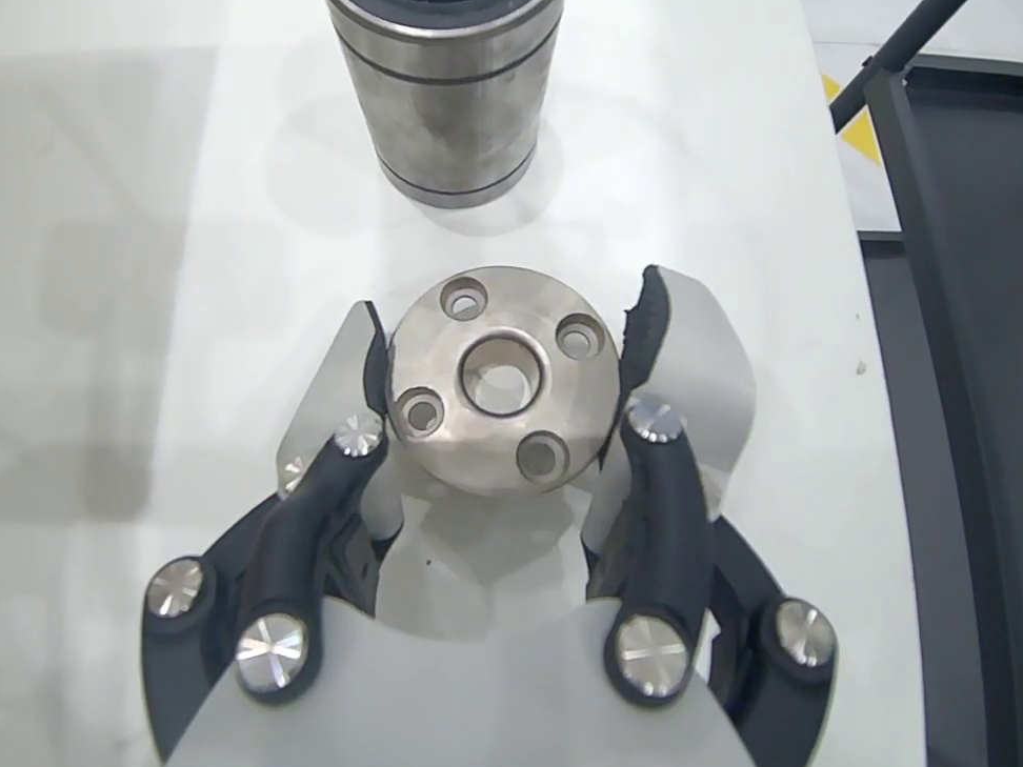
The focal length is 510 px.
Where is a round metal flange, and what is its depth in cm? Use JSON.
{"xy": [504, 367], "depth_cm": 11.3}
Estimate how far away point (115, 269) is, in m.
0.153
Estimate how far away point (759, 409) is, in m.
0.141
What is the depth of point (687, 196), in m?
0.157
